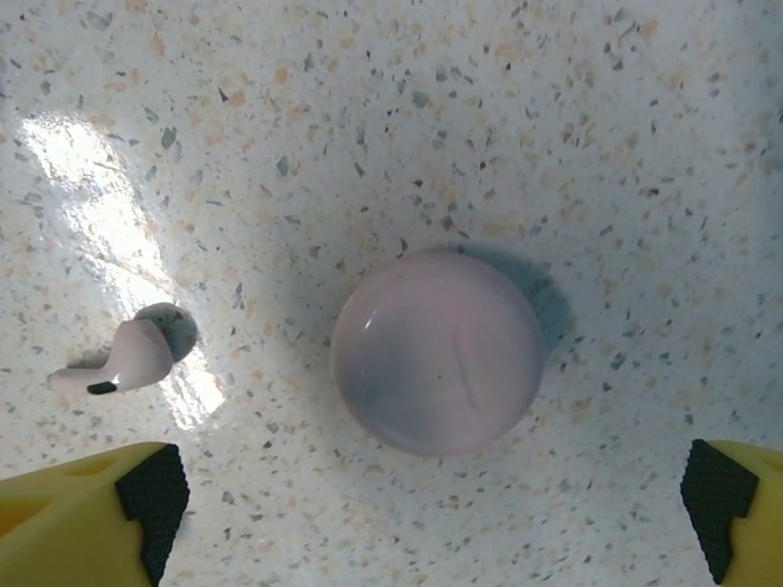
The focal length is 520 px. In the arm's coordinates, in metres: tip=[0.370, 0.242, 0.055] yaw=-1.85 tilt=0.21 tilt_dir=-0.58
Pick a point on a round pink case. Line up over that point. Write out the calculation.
Round pink case: at (437, 369)
Going straight down, the gripper lands at: (424, 394)
Offset right in the image: about 0.003 m
Offset up in the image: about 0.005 m
Image right, in the arm's axes = (cos(yaw), sin(yaw)) = (cos(-1.85), sin(-1.85)) = (-0.276, -0.961)
Image up, in the arm's axes = (-sin(yaw), cos(yaw)) = (0.961, -0.276)
Move = offset right * image right + offset up * image up = 0.003 * (-0.276, -0.961) + 0.005 * (0.961, -0.276) = (0.004, -0.004) m
Goal = tip + move = (0.370, 0.242) + (0.004, -0.004) = (0.374, 0.238) m
Length of the move = sqrt(0.004^2 + (-0.004)^2) = 0.006 m
Lined up already (within 0.02 m)? 0.006 < 0.02, so yes
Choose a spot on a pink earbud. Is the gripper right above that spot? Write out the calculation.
Pink earbud: at (119, 360)
Going straight down, the gripper lands at: (424, 394)
Offset right in the image: about -0.070 m
Offset up in the image: about 0.008 m
Image right, in the arm's axes = (cos(yaw), sin(yaw)) = (cos(-1.85), sin(-1.85)) = (-0.276, -0.961)
Image up, in the arm's axes = (-sin(yaw), cos(yaw)) = (0.961, -0.276)
Move = offset right * image right + offset up * image up = -0.070 * (-0.276, -0.961) + 0.008 * (0.961, -0.276) = (0.027, 0.065) m
Goal = tip + move = (0.370, 0.242) + (0.027, 0.065) = (0.397, 0.307) m
Length of the move = sqrt(0.027^2 + 0.065^2) = 0.070 m
Lined up (within 0.02 m)? 0.070 >= 0.02, so no
